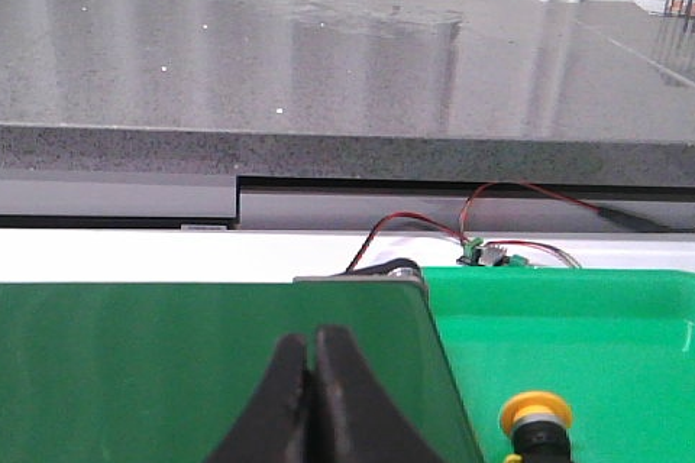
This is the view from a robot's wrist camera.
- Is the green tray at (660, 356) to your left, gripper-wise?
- Nope.
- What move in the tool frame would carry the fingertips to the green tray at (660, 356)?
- Right 8.9 in, down 7.7 in, forward 12.0 in.
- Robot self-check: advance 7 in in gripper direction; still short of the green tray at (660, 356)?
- Yep.
